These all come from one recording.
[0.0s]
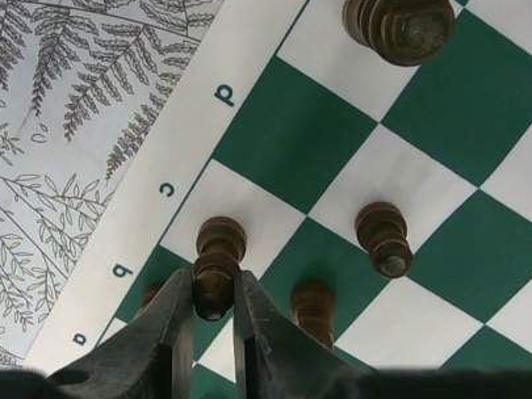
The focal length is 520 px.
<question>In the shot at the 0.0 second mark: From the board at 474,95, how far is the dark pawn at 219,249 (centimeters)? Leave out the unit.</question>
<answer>8.9</answer>
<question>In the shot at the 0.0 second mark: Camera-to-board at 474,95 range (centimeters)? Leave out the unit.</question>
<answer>15.4</answer>
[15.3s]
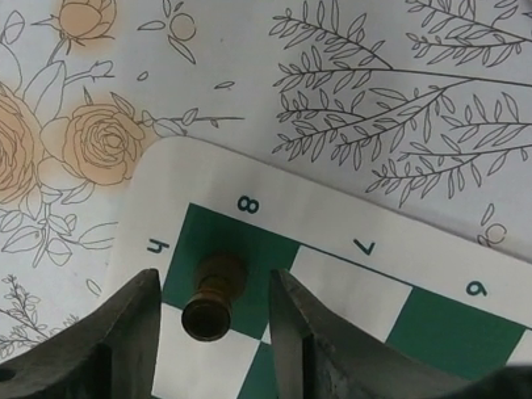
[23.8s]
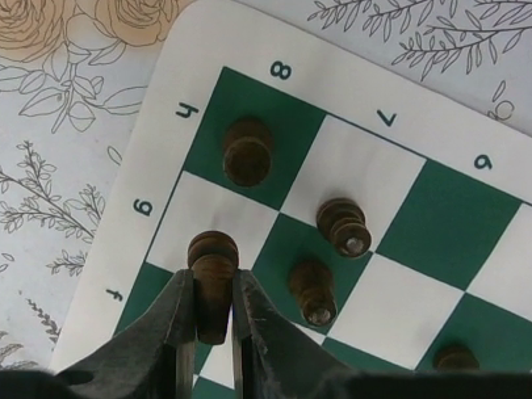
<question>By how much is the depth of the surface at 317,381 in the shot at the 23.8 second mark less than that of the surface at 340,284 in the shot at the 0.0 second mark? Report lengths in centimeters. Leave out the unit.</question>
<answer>10.7</answer>
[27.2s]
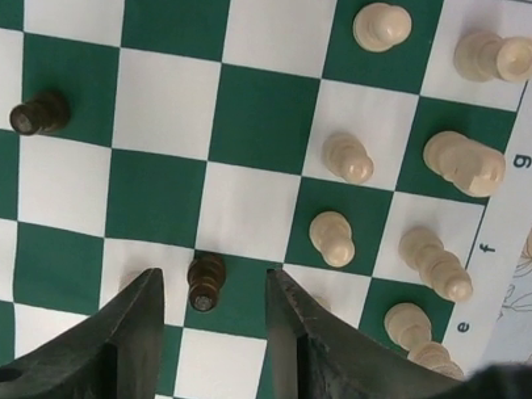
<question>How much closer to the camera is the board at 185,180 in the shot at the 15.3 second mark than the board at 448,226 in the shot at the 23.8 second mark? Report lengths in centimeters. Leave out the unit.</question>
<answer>2.4</answer>
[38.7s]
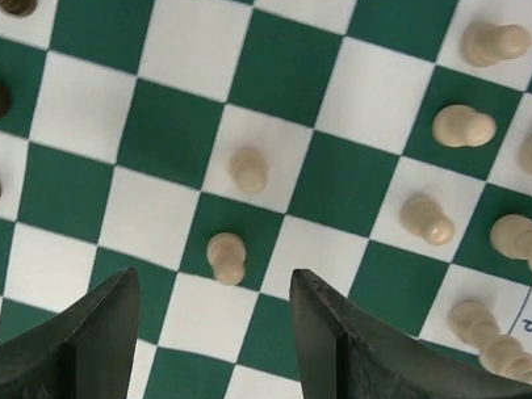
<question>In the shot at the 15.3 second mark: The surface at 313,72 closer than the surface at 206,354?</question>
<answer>yes</answer>
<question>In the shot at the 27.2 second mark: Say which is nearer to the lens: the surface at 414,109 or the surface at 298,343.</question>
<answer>surface at 298,343</answer>
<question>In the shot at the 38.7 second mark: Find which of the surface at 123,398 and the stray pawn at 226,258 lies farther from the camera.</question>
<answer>stray pawn at 226,258</answer>
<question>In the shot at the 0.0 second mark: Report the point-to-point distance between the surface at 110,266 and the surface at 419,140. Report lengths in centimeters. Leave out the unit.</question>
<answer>11.2</answer>
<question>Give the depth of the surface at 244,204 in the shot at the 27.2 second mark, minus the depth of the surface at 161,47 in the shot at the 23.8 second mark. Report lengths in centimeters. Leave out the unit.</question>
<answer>4.0</answer>
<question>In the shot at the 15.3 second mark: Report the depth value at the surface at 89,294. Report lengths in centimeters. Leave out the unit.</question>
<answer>17.4</answer>
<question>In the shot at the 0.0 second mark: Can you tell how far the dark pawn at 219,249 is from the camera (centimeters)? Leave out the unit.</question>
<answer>16.7</answer>
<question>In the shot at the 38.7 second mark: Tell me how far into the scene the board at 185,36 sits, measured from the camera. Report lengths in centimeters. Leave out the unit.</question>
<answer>20.0</answer>
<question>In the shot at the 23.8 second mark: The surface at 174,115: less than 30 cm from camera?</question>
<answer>yes</answer>
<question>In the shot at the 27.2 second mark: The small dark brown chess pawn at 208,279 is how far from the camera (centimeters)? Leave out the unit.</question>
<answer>19.4</answer>
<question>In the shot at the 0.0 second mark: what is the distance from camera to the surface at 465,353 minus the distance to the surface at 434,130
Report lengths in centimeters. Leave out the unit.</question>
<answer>3.0</answer>
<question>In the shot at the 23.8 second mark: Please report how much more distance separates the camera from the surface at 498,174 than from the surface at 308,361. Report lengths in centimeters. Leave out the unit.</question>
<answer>9.8</answer>
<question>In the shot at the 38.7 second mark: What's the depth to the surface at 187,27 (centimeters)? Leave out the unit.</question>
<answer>20.0</answer>
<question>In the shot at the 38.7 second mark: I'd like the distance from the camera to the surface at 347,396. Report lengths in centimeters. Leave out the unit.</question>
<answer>8.8</answer>
